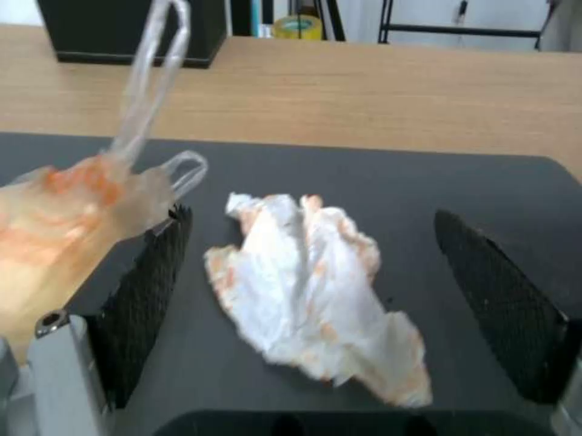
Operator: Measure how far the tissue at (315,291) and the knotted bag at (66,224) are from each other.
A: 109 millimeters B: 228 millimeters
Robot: A
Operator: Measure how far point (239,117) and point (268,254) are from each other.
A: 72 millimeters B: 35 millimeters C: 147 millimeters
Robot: C
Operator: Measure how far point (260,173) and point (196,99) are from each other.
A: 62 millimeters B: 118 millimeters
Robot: B
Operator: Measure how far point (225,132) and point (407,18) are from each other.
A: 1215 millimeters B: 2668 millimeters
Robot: B
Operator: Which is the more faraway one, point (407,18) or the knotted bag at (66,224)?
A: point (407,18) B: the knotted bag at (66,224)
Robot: A
